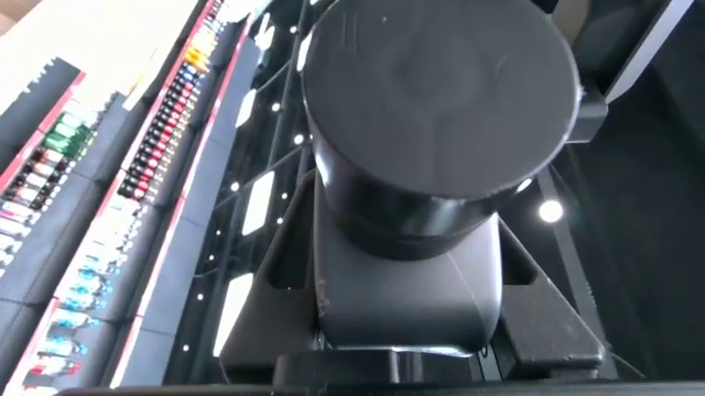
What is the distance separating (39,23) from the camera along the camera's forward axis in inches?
22.63

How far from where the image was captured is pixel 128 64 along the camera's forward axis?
82.9 cm

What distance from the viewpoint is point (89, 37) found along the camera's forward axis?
30.50 inches
